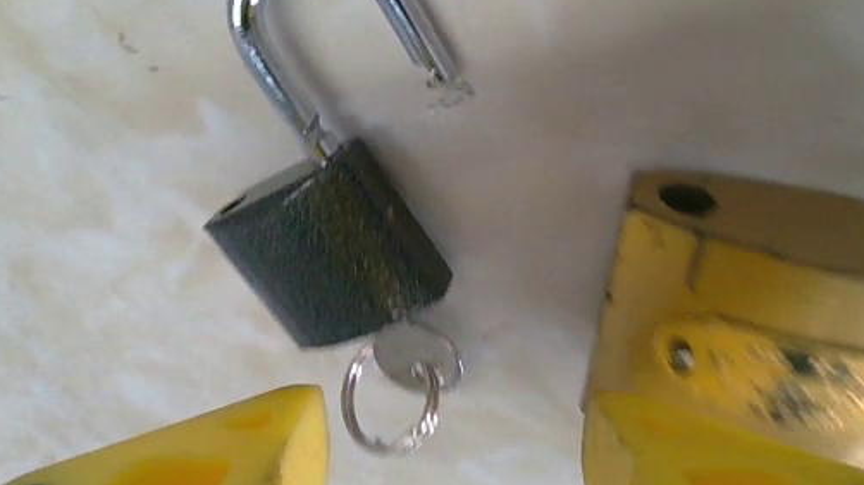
how far from the dark padlock at (329, 245) are the gripper tips right now
Report lengths in cm.
roughly 3.2 centimeters
How far should I advance the hand so its fingertips are level with the key at (410, 353), in cm?
roughly 3.0 centimeters
Euclidean distance, fingertips → the brass padlock at (771, 308), in cm?
roughly 4.4 centimeters
left/right distance from the fingertips to the key at (410, 353)
Report lengths in cm.
left 0.8 centimeters
